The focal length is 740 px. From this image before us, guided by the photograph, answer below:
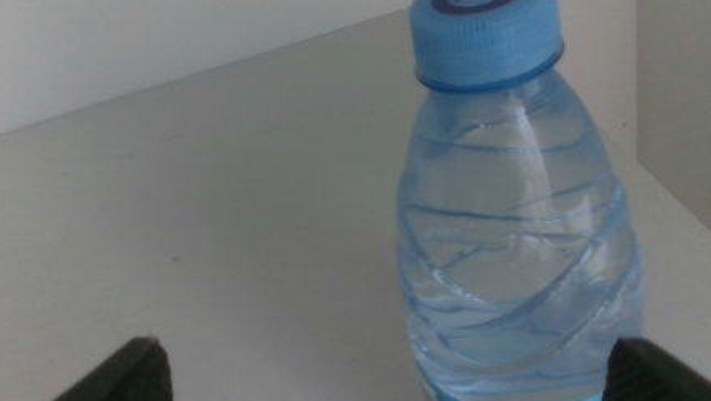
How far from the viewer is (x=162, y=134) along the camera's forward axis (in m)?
0.49

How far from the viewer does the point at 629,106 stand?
69.3cm

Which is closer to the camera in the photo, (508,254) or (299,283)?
(508,254)

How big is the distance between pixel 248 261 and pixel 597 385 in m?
0.21

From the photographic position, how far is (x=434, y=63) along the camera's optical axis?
0.16 meters

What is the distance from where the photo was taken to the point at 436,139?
0.17 m

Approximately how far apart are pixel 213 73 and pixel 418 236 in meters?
0.41

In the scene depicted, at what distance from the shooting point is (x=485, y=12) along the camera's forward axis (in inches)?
5.96

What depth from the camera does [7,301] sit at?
1.257ft

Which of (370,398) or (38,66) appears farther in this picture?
(38,66)

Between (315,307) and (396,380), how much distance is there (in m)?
0.06

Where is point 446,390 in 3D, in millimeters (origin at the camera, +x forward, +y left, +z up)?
(206, -25, -52)

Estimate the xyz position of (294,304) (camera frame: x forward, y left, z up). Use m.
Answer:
(0.339, 0.028, -0.047)

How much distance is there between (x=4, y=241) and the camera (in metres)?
0.43

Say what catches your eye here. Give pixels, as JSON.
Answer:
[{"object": "clear water bottle", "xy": [513, 241]}]

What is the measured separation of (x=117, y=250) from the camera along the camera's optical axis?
1.312 feet

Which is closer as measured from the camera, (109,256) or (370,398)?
(370,398)

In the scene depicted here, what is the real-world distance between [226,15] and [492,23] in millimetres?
433
